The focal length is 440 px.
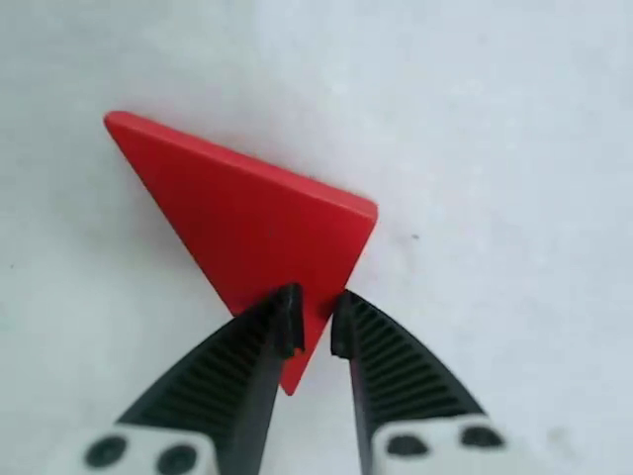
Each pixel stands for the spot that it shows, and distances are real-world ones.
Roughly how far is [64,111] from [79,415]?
0.423 ft

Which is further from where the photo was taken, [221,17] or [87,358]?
[87,358]

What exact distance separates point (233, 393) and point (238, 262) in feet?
0.14

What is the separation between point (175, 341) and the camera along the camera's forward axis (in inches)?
5.82

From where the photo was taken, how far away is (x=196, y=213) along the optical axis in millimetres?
115

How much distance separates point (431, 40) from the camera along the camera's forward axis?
0.09 meters

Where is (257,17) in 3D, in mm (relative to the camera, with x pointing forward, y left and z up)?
(90, 14, 44)

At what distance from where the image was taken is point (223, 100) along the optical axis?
0.331 ft

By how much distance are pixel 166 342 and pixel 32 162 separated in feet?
0.22

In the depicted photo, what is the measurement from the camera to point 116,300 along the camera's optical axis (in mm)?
140

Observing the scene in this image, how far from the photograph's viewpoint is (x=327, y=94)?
0.10m

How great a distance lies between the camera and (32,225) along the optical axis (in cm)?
12.6

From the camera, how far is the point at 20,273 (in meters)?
0.14

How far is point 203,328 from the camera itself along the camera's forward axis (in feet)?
0.47

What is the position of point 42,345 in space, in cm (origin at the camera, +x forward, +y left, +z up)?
(15.6, 10.0, -3.8)

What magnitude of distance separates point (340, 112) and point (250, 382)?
6.2cm

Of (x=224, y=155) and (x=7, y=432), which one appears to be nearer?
(x=224, y=155)

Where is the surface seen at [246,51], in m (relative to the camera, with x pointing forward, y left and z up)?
(0.094, 0.017, 0.039)

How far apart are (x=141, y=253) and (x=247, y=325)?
43 millimetres

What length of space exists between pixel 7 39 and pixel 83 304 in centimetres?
8.0

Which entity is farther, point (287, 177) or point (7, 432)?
point (7, 432)
